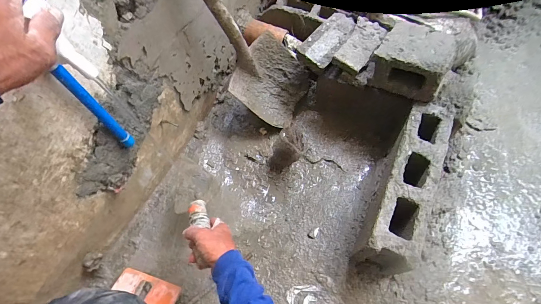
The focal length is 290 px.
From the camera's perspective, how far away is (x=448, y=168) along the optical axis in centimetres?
81.5

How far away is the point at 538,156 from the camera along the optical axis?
0.840 meters

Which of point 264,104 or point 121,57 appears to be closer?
point 121,57

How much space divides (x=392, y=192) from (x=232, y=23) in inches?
20.89

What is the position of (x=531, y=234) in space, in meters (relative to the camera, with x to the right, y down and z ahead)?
(0.669, 0.212, 0.731)

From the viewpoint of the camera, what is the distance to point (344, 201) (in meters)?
0.776

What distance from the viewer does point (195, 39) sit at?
0.734 metres

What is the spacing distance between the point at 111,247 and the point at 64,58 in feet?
1.826

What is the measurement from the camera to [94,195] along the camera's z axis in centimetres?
62.3

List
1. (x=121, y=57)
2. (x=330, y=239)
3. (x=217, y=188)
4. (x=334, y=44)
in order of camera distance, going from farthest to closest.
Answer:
(x=334, y=44)
(x=330, y=239)
(x=217, y=188)
(x=121, y=57)

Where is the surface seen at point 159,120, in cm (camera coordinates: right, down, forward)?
(-28.1, -7.9, 72.3)

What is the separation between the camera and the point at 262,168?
86.3 cm

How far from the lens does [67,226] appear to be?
59.1cm

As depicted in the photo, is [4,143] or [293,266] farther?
[293,266]

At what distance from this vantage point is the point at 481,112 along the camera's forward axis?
3.045ft

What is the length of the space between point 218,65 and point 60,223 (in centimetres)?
57.5

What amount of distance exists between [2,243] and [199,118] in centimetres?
54.3

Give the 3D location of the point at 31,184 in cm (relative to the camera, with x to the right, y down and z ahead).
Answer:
(-40.7, 5.6, 48.6)

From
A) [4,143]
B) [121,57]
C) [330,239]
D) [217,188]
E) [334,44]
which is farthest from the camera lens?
[334,44]

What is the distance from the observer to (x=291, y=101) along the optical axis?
0.916m

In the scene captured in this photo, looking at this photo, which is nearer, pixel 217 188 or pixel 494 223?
pixel 217 188

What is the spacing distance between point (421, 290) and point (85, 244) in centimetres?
78.7

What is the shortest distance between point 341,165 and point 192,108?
0.470 metres
